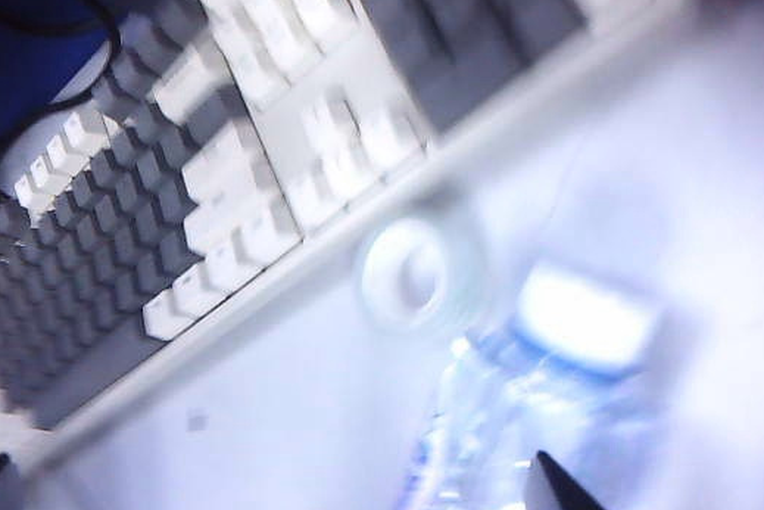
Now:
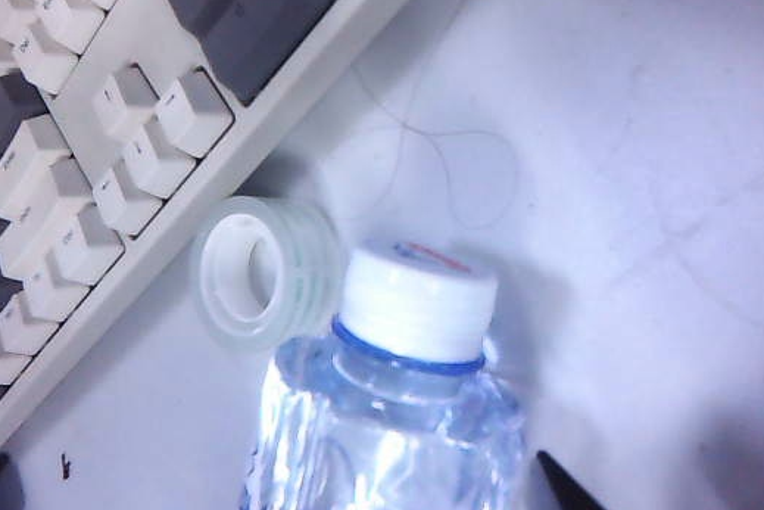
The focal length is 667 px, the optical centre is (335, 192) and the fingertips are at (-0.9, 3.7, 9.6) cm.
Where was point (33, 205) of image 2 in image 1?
[227, 193]
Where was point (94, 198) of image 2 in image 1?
[286, 194]
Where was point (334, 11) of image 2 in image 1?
[533, 89]
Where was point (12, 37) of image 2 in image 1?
[236, 58]
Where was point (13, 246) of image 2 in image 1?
[203, 224]
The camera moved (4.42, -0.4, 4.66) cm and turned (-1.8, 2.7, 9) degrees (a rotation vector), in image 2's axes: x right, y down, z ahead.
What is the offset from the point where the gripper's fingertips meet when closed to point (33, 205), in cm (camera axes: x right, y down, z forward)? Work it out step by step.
Same point in image 1: (227, 193)
Lens distortion: small
Corrected for the turn = (227, 193) rotated by (1.8, -2.7, -9) degrees = (194, 192)
Shift in x = 194 − 33 = 161 px
Pixels from centre = 194 − 335 = -141 px
Depth = (focal length × move right − pixels from centre × move ahead) ÷ shift = (667 × 4.42 − (-141) × 4.66) ÷ 161 = (2948.14 − (-657.06)) ÷ 161 = 3605.2 ÷ 161 = 22.4 cm
Right of the camera = (x − centre x) × depth ÷ focal length = (33 − 335) × 22.4 ÷ 667 = -10.1 cm
Down from the camera = (y − centre y) × depth ÷ focal length = (205 − 192) × 22.4 ÷ 667 = 0.4 cm
Offset = (right, down, depth) − fingertips = (-10.1, 0.4, 22.4) − (-0.9, 3.7, 9.6) = (-9.2, -3.3, 12.8) cm
Between the fingers? no
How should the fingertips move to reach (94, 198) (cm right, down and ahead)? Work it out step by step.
Same point in image 1: (286, 194)
Lens distortion: small
Corrected for the turn = (286, 194) rotated by (1.8, -2.7, -9) degrees = (254, 183)
Shift in x = 254 − 94 = 160 px
Pixels from centre = 254 − 335 = -81 px
Depth = (focal length × move right − pixels from centre × move ahead) ÷ shift = (667 × 4.42 − (-81) × 4.66) ÷ 160 = (2948.14 − (-377.46)) ÷ 160 = 3325.6 ÷ 160 = 20.8 cm
Right of the camera = (x − centre x) × depth ÷ focal length = (94 − 335) × 20.8 ÷ 667 = -7.5 cm
Down from the camera = (y − centre y) × depth ÷ focal length = (198 − 192) × 20.8 ÷ 667 = 0.2 cm
Offset = (right, down, depth) − fingertips = (-7.5, 0.2, 20.8) − (-0.9, 3.7, 9.6) = (-6.6, -3.5, 11.2) cm
Between the fingers? no
